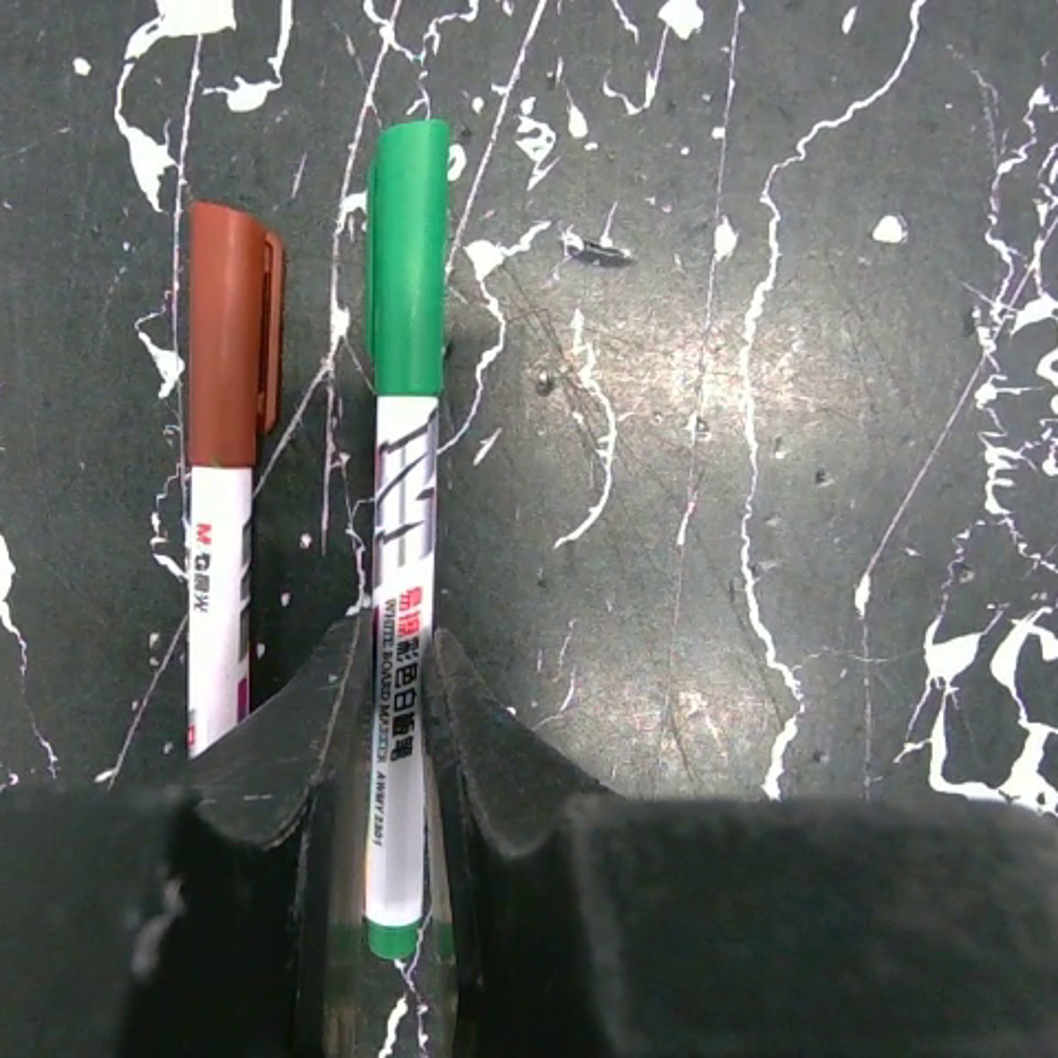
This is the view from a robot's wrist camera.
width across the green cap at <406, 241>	0.012m.
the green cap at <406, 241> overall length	0.041m.
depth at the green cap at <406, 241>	0.133m.
